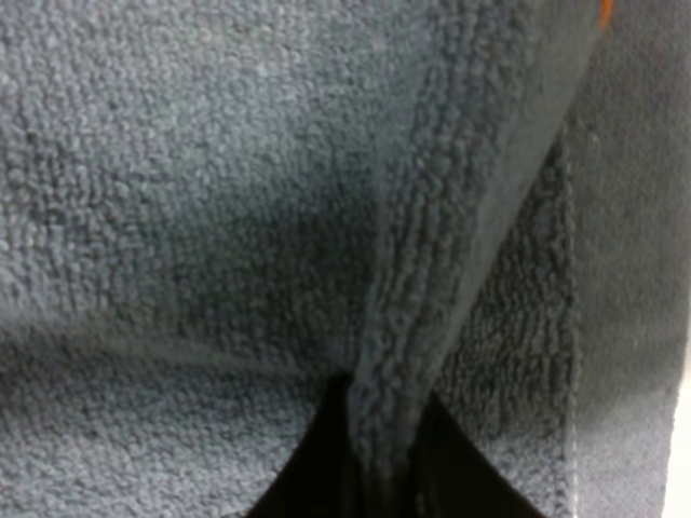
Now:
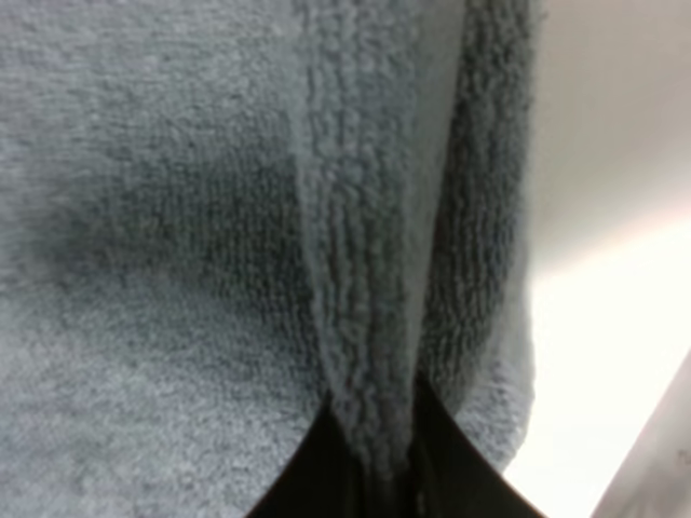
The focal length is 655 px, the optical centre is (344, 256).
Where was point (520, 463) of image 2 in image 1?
out of view
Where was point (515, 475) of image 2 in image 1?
out of view
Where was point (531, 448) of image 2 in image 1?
out of view
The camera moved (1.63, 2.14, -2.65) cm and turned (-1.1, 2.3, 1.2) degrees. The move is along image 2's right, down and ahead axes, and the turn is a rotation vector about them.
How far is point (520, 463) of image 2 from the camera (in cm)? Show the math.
Same point in image 1: out of view, so can't triangulate
Depth by eye ≈ 17.9 cm
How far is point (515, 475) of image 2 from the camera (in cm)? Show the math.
Same point in image 1: out of view, so can't triangulate
Depth by eye ≈ 18.0 cm
